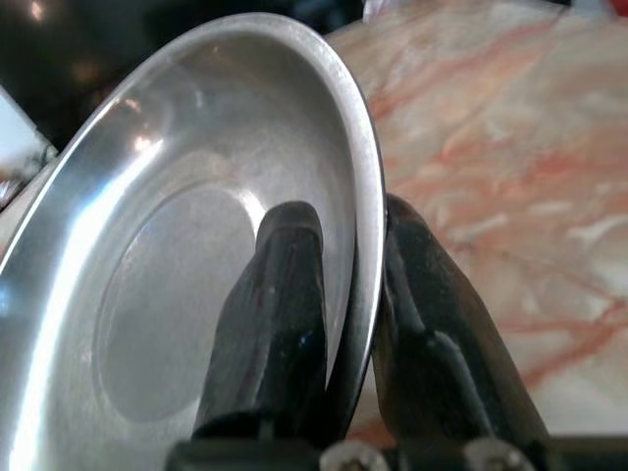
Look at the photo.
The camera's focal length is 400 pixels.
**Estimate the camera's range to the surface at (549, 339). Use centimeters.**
17.5 cm

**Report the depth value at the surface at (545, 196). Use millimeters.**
235 mm

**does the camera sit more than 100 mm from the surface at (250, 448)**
no

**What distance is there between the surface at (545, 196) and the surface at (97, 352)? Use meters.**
0.248 m

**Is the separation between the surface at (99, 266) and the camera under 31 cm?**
yes

